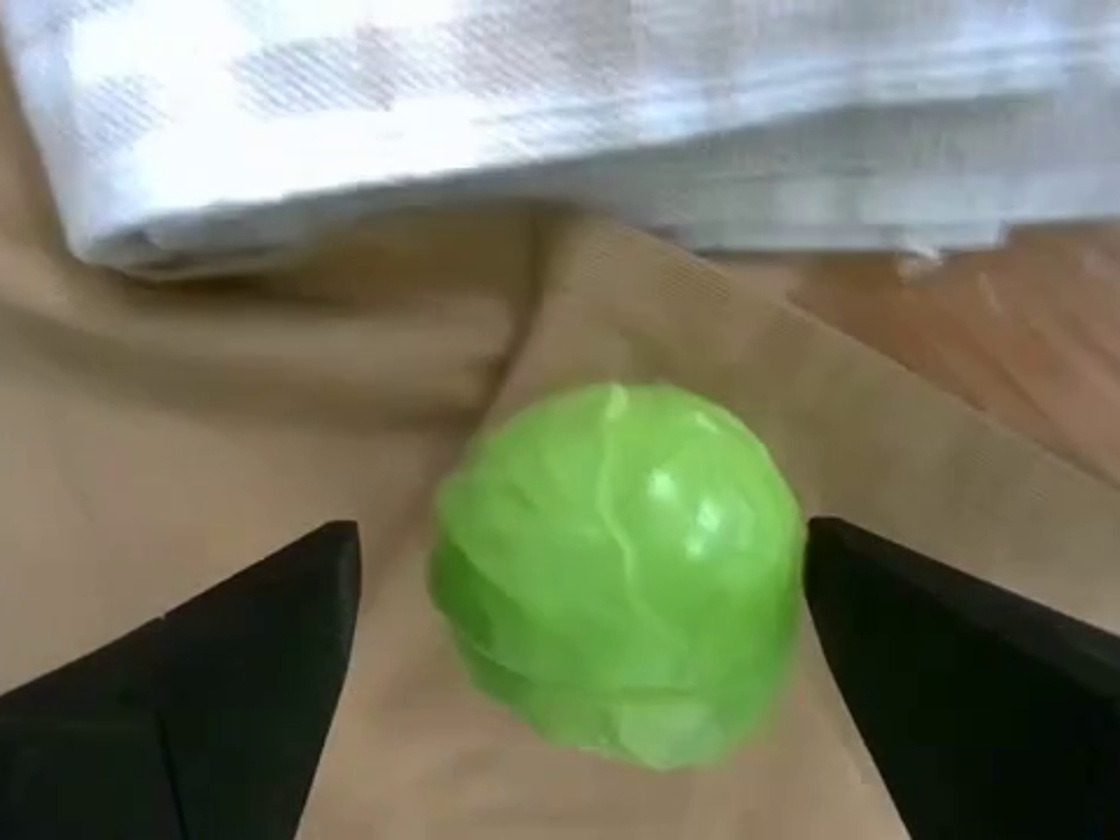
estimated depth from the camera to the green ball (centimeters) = 8
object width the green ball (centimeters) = 4
